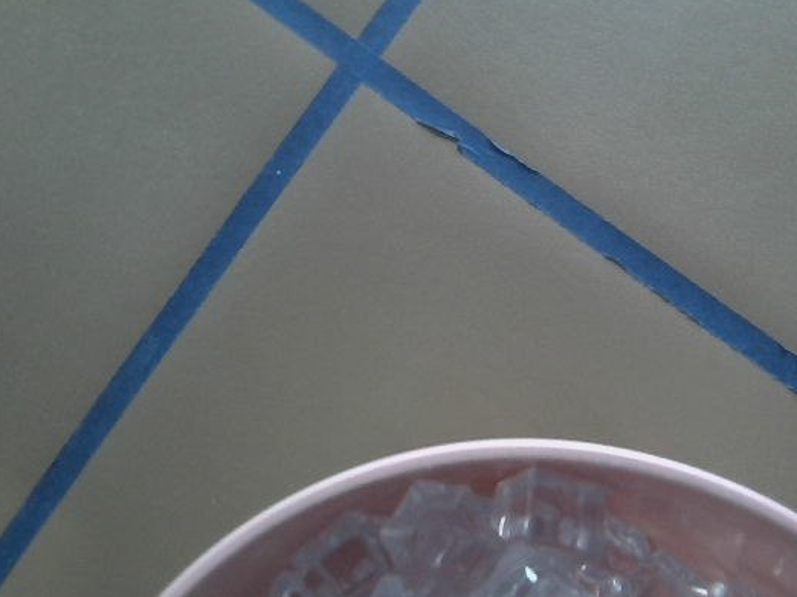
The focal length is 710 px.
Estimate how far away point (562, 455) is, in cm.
13.8
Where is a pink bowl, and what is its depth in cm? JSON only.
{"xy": [756, 541], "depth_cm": 15.9}
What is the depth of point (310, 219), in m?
0.240
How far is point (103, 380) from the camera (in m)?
0.243
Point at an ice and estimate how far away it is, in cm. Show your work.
Pixel: (542, 507)
Edges: (495, 498), (603, 519)
Size in the image = √((603 − 495)² + (519 − 498)²) = 110 px
Real size ≈ 3.0 cm
Distance = focal length × real size ÷ size in the image = 710 × 3.0 ÷ 110 = 19.4 cm
